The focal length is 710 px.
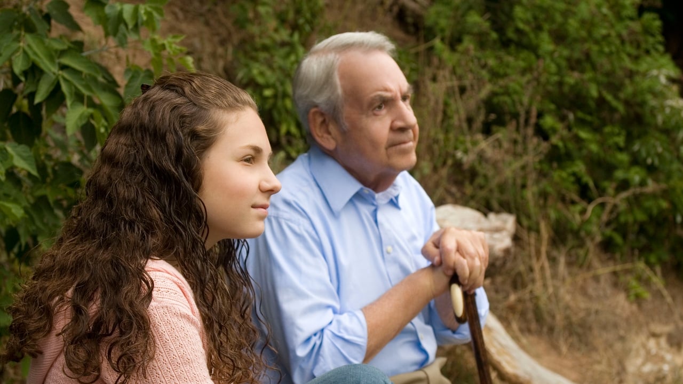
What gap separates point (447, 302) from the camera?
96.1 inches

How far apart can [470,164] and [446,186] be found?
328mm

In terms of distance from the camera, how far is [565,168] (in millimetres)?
5375

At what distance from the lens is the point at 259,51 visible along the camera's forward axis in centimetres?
479

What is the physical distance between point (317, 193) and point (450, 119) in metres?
3.01

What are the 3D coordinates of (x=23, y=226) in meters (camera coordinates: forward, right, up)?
(2.16, -0.97, -0.10)

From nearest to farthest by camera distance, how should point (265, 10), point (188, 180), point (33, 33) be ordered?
1. point (188, 180)
2. point (33, 33)
3. point (265, 10)

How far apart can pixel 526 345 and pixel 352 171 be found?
2388 millimetres

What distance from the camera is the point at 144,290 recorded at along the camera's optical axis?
1345 mm

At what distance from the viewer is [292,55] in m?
4.65

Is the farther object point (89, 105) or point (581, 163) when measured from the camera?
point (581, 163)

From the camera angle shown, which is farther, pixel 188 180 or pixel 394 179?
pixel 394 179

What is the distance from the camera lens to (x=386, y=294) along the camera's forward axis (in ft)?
7.32

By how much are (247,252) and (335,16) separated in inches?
149

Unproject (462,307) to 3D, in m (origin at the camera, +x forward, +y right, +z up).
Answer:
(2.23, 0.38, -0.36)

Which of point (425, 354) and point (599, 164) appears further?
point (599, 164)

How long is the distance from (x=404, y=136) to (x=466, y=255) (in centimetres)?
46

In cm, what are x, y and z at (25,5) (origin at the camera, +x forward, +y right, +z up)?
(269, -120, 71)

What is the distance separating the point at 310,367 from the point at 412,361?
0.46 m

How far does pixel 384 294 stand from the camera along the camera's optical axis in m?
2.24

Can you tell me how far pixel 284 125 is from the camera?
14.9 feet

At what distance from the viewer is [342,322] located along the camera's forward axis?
82.6 inches

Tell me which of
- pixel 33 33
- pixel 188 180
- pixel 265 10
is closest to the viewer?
pixel 188 180
